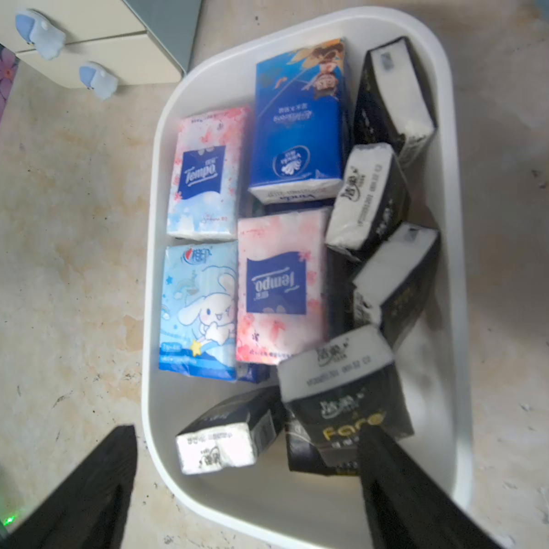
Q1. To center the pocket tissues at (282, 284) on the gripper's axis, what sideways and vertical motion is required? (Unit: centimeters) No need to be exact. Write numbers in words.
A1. two centimetres right, one centimetre up

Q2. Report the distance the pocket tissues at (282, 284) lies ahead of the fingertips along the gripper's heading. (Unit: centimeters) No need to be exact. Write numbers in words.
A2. seven centimetres

